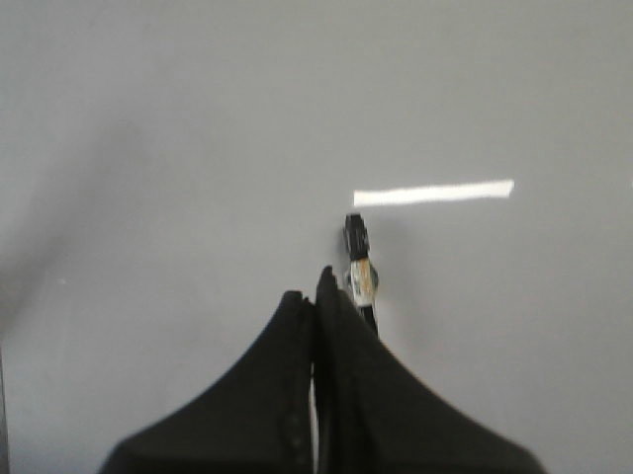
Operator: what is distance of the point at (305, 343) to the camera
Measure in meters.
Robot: about 0.099 meters
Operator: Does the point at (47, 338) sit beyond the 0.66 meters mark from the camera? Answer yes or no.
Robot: no
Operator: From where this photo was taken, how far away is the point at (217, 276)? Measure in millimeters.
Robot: about 436 millimeters
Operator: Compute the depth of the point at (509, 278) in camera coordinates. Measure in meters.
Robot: about 0.428 meters
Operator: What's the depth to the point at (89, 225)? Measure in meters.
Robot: about 0.438 meters
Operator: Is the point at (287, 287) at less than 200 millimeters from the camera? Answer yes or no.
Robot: no
